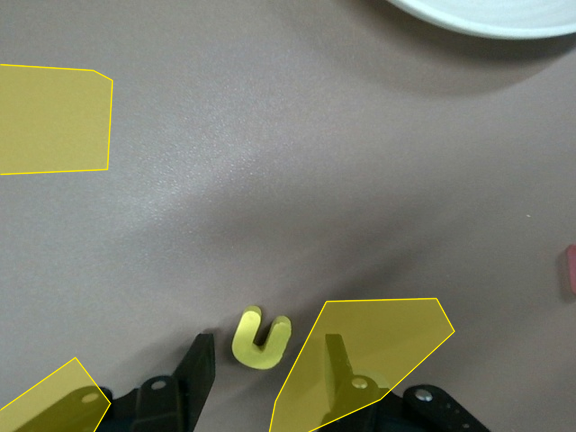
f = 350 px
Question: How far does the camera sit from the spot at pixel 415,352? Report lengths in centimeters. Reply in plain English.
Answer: Estimated at 16.7 cm.

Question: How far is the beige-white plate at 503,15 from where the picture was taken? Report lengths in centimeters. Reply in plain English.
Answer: That's 14.8 cm.

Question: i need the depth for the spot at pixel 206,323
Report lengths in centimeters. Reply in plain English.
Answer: 16.0 cm from the camera.

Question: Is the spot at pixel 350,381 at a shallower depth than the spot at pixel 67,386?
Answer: Yes.

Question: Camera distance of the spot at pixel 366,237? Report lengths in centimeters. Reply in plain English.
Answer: Estimated at 16.2 cm.

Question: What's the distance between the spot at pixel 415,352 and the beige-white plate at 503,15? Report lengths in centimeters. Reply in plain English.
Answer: About 15.6 cm, straight-line.

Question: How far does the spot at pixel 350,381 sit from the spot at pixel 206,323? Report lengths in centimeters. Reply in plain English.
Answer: Estimated: 7.4 cm.

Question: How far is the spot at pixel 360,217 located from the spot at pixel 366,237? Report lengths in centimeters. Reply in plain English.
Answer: 1.0 cm

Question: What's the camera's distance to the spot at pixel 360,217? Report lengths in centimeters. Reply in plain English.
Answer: Depth: 16.1 cm.

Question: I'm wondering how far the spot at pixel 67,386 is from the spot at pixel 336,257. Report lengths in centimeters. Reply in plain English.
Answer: Looks like 13.6 cm.

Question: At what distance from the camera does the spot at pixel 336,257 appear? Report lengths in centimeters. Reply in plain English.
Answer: Roughly 16.2 cm from the viewpoint.

